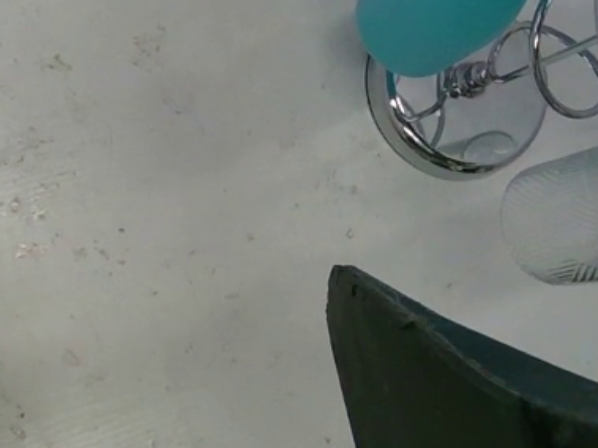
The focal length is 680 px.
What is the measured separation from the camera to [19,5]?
0.454 m

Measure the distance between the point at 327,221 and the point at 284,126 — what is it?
78 millimetres

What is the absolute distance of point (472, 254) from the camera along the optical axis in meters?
0.571

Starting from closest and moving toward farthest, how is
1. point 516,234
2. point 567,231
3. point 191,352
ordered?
1. point 567,231
2. point 516,234
3. point 191,352

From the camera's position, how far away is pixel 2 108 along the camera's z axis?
17.48 inches

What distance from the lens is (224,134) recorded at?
50.3 centimetres

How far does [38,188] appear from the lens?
0.449 meters

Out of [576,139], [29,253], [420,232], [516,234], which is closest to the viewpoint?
[516,234]

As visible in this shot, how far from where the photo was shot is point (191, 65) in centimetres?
49.8

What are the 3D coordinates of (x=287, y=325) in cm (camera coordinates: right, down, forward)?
(-1.0, 7.4, 50.9)

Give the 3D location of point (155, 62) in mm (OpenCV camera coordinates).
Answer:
(-105, -119, 488)

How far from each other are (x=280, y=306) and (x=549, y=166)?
0.209 m

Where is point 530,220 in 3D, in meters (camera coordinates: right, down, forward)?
(0.115, -0.003, 0.382)

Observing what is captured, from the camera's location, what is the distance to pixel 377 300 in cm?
12.4

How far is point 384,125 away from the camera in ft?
1.790

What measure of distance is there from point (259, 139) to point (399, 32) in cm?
13.1

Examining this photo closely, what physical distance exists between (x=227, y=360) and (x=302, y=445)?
0.268 ft

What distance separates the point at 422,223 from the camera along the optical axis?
55.7 cm

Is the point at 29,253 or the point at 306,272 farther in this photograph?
the point at 306,272

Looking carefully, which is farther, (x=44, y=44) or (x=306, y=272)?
(x=306, y=272)

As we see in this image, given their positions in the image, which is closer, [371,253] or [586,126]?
[371,253]

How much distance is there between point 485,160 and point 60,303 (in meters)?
0.340

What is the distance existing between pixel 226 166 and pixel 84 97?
0.115m
